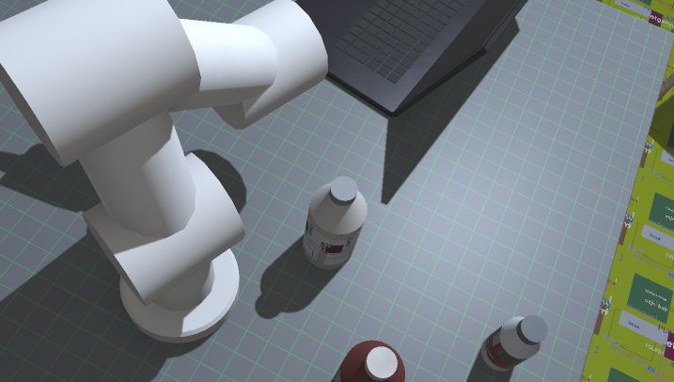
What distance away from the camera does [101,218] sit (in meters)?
0.560

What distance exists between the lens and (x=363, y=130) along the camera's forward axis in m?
0.912

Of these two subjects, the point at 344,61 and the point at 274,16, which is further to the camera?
the point at 344,61

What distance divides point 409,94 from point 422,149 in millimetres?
83

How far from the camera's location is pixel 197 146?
866 millimetres

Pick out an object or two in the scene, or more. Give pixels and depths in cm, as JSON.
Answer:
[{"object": "laptop", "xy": [412, 22], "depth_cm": 100.3}, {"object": "bottle", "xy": [514, 342], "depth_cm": 70.2}]

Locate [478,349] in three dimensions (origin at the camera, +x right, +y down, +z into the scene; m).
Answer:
(0.174, 0.195, 0.782)

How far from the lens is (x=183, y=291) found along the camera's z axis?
669 mm

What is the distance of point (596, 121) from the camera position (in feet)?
3.185

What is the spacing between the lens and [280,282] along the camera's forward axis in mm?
791

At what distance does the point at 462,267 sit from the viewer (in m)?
0.831

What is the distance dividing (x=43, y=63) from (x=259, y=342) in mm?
451

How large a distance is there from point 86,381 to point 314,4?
24.97 inches

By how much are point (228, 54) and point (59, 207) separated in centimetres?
37.8

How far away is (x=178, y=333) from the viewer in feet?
2.339

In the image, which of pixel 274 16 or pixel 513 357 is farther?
pixel 513 357

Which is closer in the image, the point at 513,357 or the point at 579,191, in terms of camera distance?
the point at 513,357

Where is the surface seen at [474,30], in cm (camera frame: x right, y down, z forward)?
(19.2, -22.4, 88.3)
